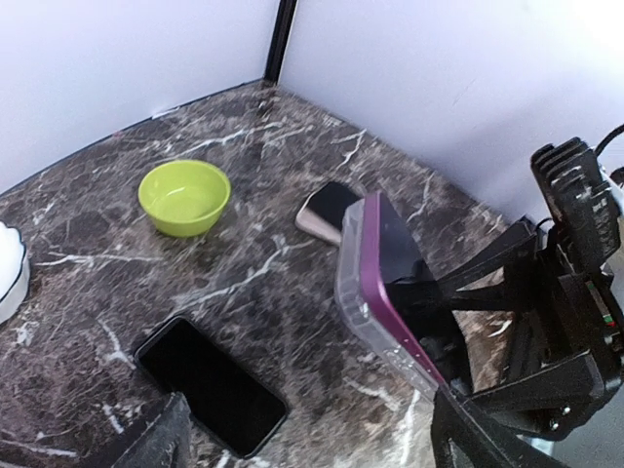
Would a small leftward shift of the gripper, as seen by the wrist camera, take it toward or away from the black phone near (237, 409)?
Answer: toward
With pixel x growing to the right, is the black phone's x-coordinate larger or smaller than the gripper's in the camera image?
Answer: smaller
